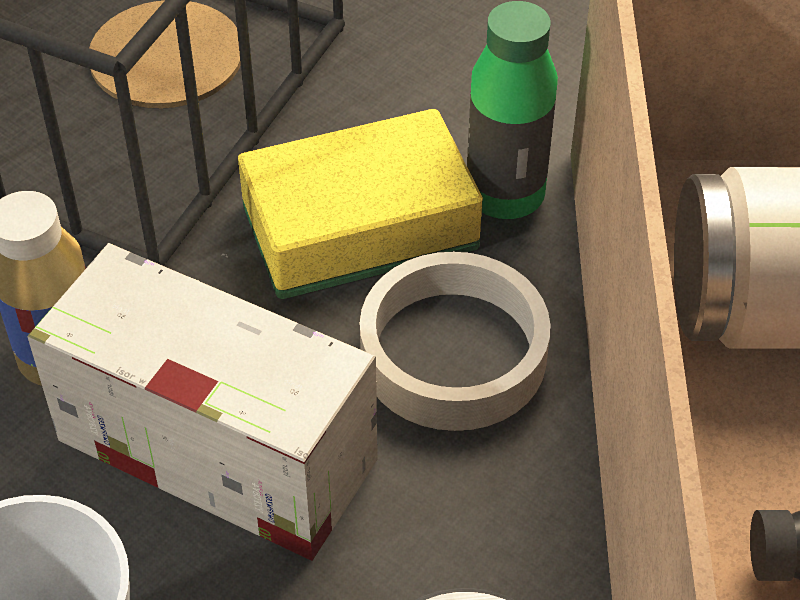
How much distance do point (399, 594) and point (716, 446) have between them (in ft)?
0.545

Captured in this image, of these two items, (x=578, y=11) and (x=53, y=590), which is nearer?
(x=53, y=590)

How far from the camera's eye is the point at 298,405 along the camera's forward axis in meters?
0.636

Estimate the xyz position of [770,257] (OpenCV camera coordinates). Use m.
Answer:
(0.166, -0.019, 0.691)

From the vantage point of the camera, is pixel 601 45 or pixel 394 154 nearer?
pixel 601 45

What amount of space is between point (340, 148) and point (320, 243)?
6.3 cm

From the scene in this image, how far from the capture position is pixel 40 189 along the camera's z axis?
0.825m

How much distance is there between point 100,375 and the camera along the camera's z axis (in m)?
0.653

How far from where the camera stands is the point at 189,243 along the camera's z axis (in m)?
0.801

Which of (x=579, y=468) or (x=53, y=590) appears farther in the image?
(x=579, y=468)

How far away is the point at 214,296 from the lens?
2.209ft

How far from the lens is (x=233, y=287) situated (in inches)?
30.79

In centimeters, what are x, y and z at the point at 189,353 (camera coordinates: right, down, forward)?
(-8.9, 2.3, 65.3)

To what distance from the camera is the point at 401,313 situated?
2.531 feet

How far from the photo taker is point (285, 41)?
2.957 feet

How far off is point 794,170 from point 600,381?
0.441ft

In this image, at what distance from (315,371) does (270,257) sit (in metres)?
0.129
